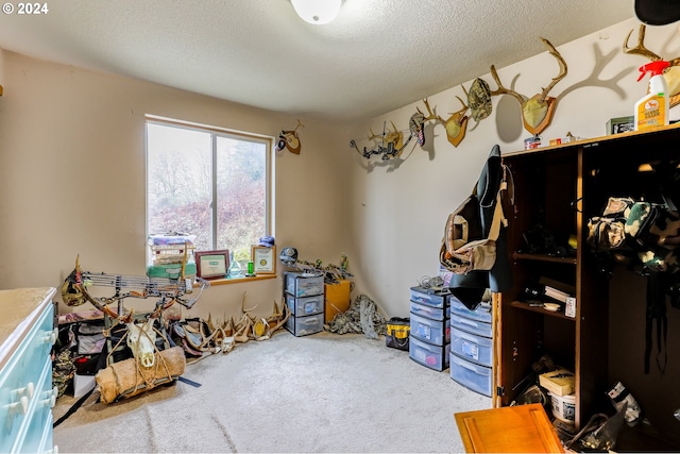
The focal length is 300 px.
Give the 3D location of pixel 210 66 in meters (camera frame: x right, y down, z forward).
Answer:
(-1.06, -1.32, 2.48)

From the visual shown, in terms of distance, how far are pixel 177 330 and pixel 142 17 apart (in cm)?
247

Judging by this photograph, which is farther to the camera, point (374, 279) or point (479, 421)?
point (374, 279)

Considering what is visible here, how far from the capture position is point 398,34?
203 centimetres

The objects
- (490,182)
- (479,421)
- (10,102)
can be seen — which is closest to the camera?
(479,421)

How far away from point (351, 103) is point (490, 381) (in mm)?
2906

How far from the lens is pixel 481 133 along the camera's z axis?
2.68 metres

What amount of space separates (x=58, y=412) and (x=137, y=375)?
472mm

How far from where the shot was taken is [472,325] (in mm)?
2365

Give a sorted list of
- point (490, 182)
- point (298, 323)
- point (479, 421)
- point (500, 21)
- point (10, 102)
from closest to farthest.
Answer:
point (479, 421) < point (490, 182) < point (500, 21) < point (10, 102) < point (298, 323)

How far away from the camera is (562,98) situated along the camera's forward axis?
219cm

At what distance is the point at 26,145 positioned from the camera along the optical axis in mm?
2379

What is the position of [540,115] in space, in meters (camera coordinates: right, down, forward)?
(1.49, -0.83, 2.25)

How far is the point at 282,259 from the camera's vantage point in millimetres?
3646

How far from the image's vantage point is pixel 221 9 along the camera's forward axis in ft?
5.83

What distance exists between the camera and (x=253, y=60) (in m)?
2.36

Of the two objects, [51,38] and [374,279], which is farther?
[374,279]

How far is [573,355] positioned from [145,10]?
349 centimetres

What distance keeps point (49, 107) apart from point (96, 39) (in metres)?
0.83

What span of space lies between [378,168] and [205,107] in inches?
80.7

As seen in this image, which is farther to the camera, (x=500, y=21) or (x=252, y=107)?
(x=252, y=107)

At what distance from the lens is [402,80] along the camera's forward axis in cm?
273

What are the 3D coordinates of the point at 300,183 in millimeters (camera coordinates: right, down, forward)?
(-515, -563, 3896)
